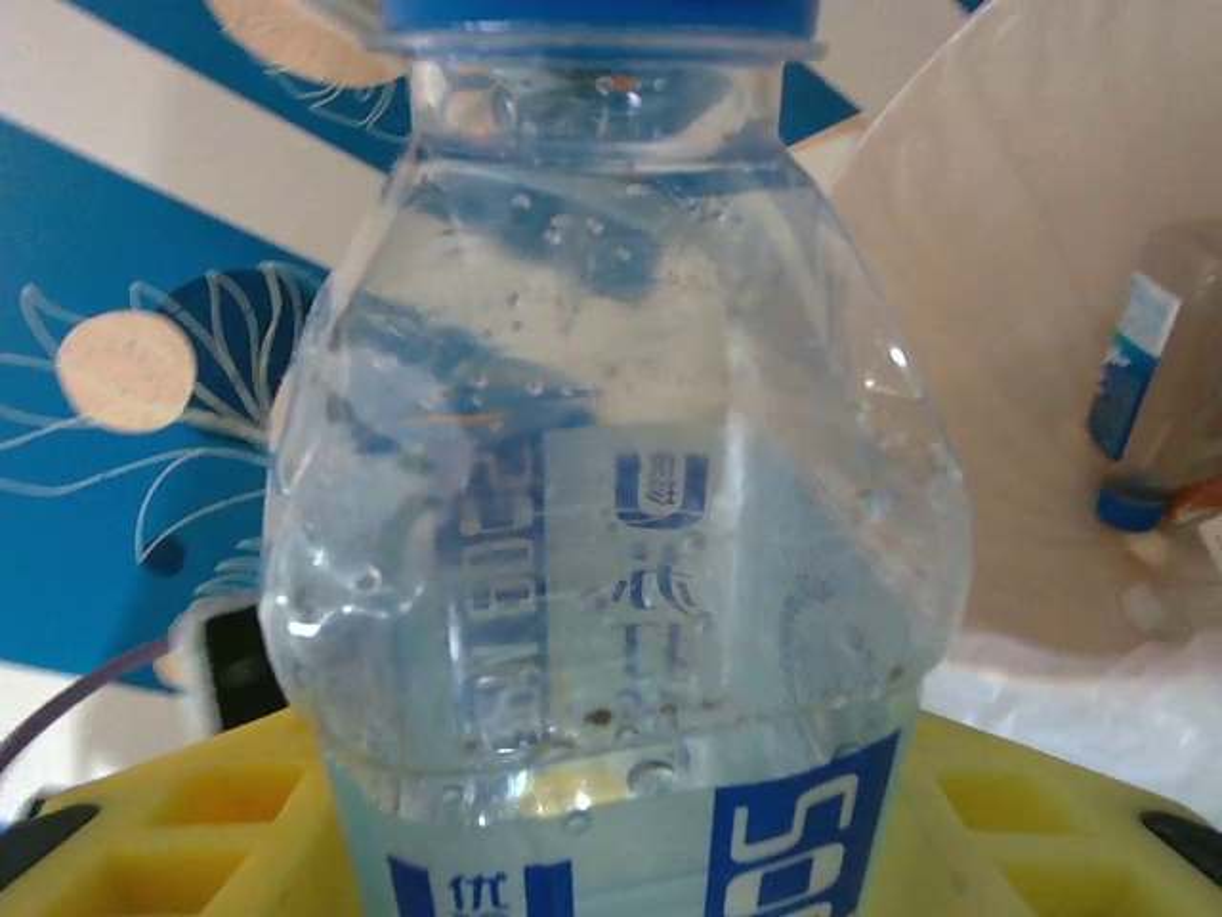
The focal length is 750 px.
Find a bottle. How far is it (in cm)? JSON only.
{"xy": [1156, 411], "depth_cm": 36.7}
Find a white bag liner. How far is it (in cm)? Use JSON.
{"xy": [1003, 195], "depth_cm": 34.0}
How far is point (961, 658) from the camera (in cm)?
20.0
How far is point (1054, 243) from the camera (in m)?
0.356
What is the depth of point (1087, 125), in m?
0.314
